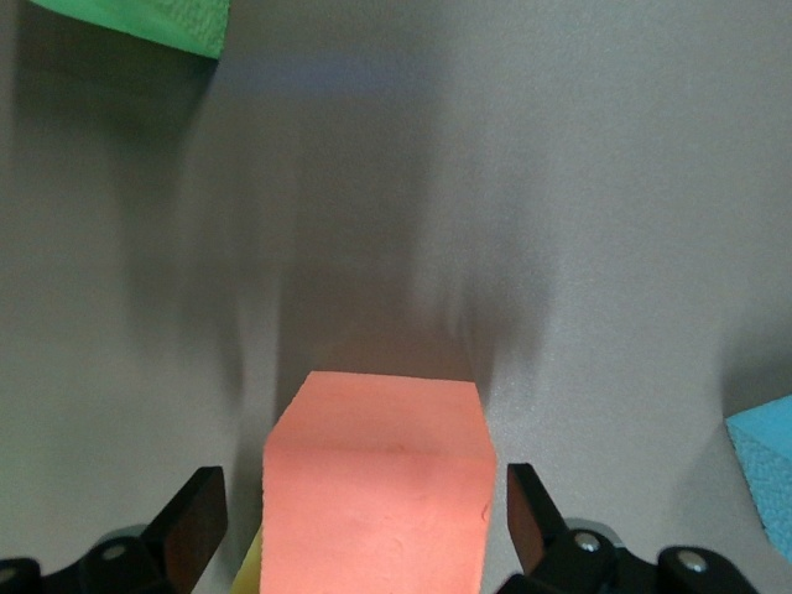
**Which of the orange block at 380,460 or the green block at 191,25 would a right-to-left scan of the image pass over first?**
The orange block

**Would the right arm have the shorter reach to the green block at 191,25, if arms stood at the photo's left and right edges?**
No

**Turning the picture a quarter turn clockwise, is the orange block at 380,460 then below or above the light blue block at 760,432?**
Above

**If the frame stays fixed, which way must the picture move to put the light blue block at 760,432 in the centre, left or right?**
Left

